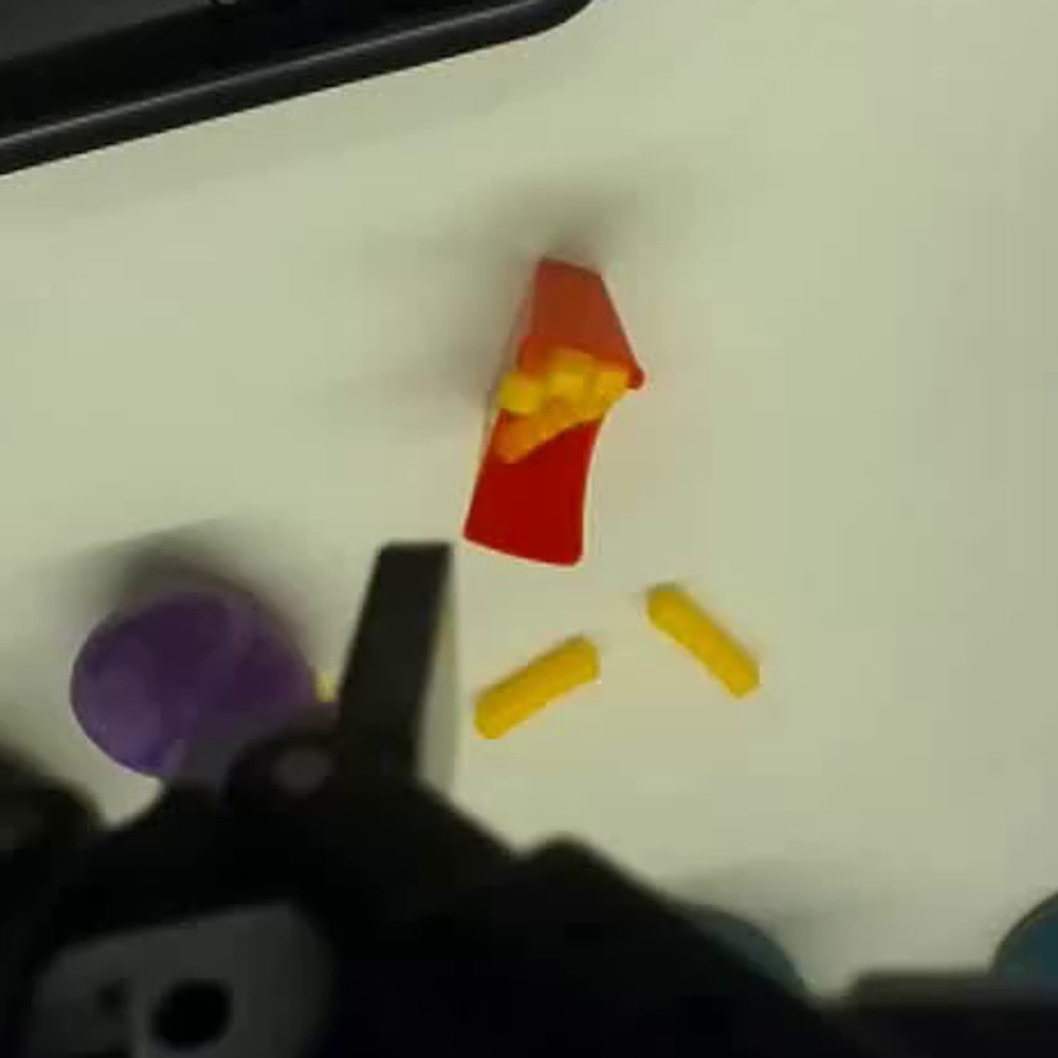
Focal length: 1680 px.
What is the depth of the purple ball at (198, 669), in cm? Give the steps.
True size: about 7.2 cm
Opposite edges: (81, 724), (283, 630)
Apparent size = sqrt((283 - 81)^2 + (724 - 630)^2) = 223 px
Depth = focal length * true size / apparent size = 1680 * 7.2 / 223 = 54.2 cm
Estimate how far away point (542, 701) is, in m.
0.62
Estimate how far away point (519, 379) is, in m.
0.48
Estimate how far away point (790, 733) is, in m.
0.65
